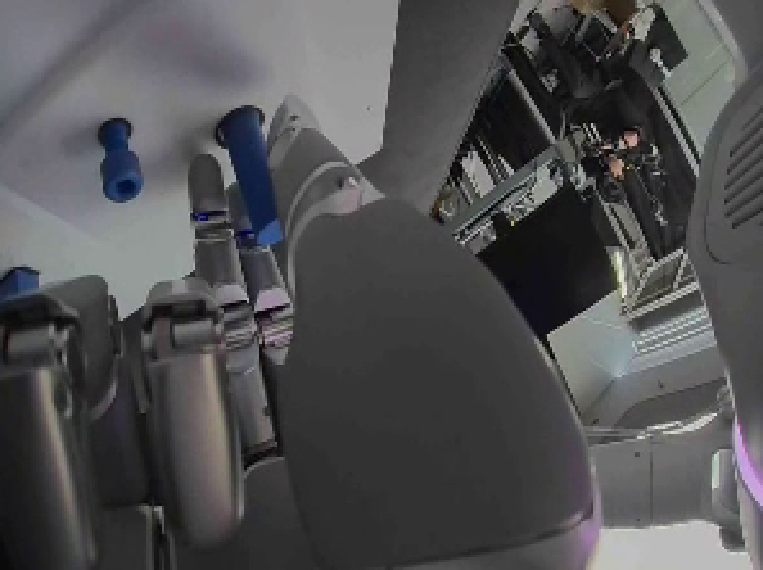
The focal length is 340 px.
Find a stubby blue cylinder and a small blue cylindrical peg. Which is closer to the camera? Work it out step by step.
Stubby blue cylinder: at (237, 132), depth ≈ 12.8 cm
Small blue cylindrical peg: at (122, 175), depth ≈ 9.4 cm
Comparison: 9.4 < 12.8
Closer to the camera: small blue cylindrical peg
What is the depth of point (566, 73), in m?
2.03
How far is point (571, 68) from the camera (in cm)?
202.2
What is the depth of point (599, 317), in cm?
269.0
